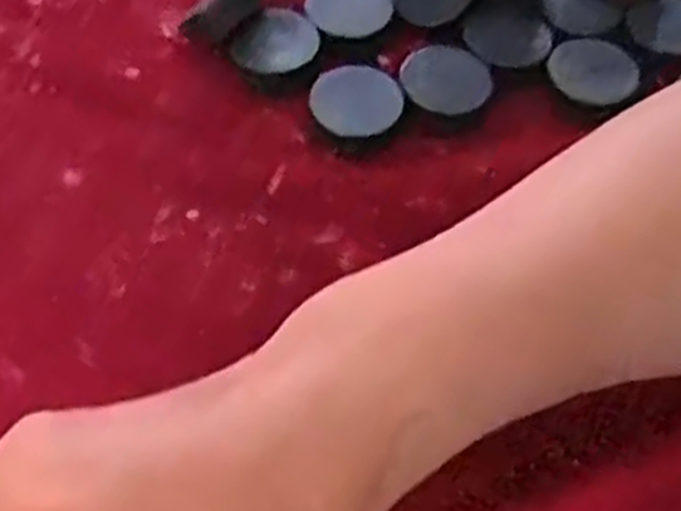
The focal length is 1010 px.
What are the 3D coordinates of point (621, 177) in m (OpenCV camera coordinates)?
(0.083, -0.023, 0.301)

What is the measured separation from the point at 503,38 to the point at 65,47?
164 millimetres

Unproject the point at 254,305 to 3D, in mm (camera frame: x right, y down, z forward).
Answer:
(-28, 16, 323)

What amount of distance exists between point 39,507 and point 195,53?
207 millimetres

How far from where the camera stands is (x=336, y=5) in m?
0.378

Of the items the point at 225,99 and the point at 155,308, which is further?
the point at 225,99

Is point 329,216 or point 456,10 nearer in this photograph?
point 329,216

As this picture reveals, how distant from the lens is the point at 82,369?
307 millimetres

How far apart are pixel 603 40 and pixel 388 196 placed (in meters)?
0.107

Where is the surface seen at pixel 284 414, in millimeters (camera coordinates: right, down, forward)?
(-13, 37, 233)

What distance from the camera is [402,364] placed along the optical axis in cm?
25.9

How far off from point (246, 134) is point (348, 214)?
46 millimetres

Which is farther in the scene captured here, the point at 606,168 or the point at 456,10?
the point at 456,10

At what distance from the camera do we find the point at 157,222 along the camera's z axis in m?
0.336

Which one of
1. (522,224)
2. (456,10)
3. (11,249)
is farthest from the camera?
(456,10)

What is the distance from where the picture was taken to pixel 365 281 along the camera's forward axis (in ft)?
0.862

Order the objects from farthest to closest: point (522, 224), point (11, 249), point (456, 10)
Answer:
1. point (456, 10)
2. point (11, 249)
3. point (522, 224)

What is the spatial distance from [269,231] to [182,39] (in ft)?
0.293

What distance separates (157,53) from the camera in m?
0.375

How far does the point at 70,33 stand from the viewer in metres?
0.381

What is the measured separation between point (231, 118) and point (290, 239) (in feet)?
0.166

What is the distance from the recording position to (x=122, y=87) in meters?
0.365

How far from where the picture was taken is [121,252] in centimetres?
33.0
